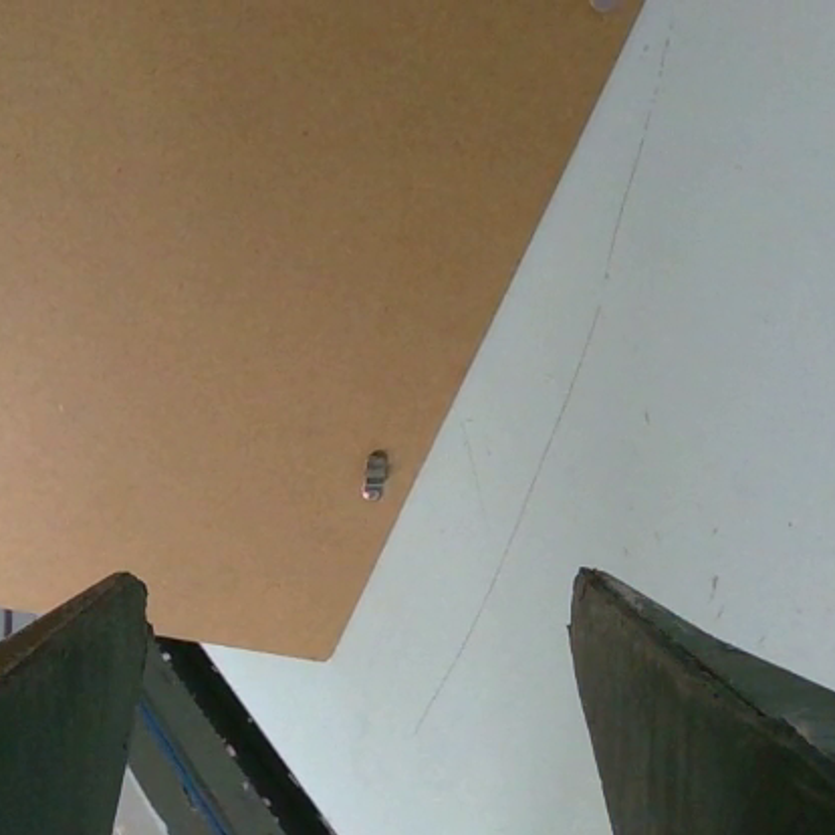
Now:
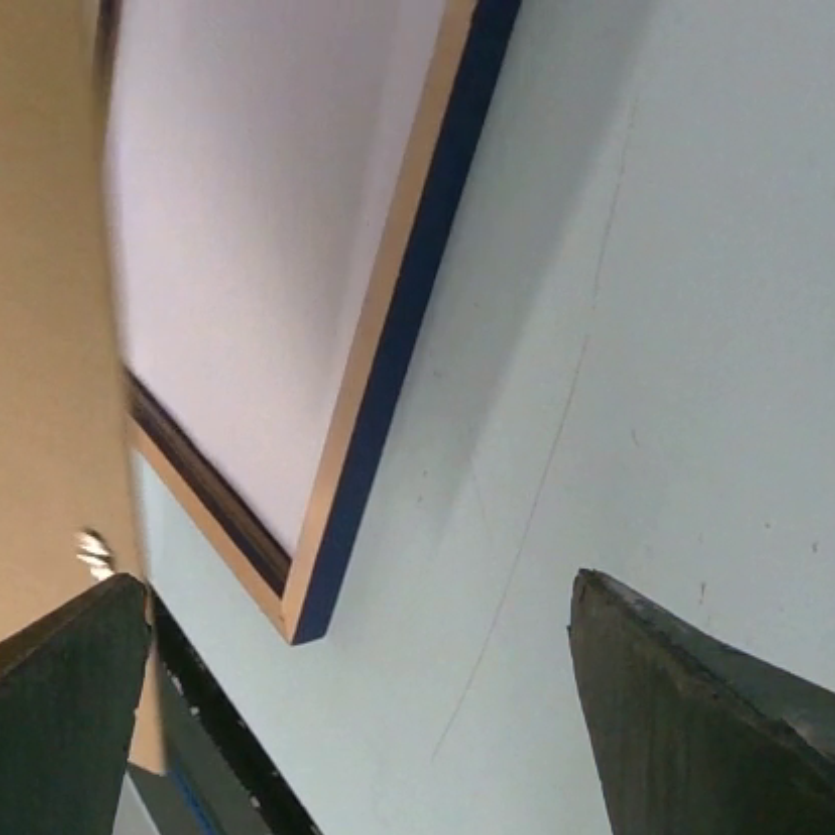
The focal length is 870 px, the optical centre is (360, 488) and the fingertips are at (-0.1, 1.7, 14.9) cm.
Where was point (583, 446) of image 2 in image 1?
[590, 424]
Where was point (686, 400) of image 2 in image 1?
[707, 385]
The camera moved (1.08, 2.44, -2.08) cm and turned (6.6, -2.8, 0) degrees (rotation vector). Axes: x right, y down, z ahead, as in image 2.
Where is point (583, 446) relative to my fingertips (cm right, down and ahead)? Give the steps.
Same point in image 1: (590, 424)
Lens distortion: small
With the camera's turn undone = (590, 424) rotated by (-6.6, 2.8, 0) degrees = (636, 524)
Disparity in y = 524 - 446 = 78 px
Pixels from centre = 524 - 488 = 36 px
Depth = (focal length × move down - pixels from centre × move ahead) / disparity = (870 × 2.44 - 36 × (-2.08)) / 78 = (2122.8 - (-74.88)) / 78 = 2197.68 / 78 = 28.2 cm
Right of the camera = (x - centre x) × depth / focal length = (583 - 360) × 28.2 / 870 = 7.2 cm
Down from the camera = (y - centre y) × depth / focal length = (446 - 488) × 28.2 / 870 = -1.4 cm
Offset = (right, down, depth) - fingertips = (7.2, -1.4, 28.2) - (-0.1, 1.7, 14.9) = (7.3, -3.1, 13.3) cm
Would closing now pinch that exact spot? no
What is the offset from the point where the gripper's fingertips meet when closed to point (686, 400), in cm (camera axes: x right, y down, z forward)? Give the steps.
Same point in image 1: (707, 385)
Lens distortion: small
With the camera's turn undone = (707, 385) rotated by (-6.6, 2.8, 0) degrees = (755, 485)
Disparity in y = 485 - 400 = 85 px
Pixels from centre = 485 - 488 = -3 px
Depth = (focal length × move down - pixels from centre × move ahead) / disparity = (870 × 2.44 - (-3) × (-2.08)) / 85 = (2122.8 - 6.24) / 85 = 2116.56 / 85 = 24.9 cm
Right of the camera = (x - centre x) × depth / focal length = (686 - 360) × 24.9 / 870 = 9.3 cm
Down from the camera = (y - centre y) × depth / focal length = (400 - 488) × 24.9 / 870 = -2.5 cm
Offset = (right, down, depth) - fingertips = (9.3, -2.5, 24.9) - (-0.1, 1.7, 14.9) = (9.4, -4.2, 10.0) cm
Would closing now pinch that exact spot? no
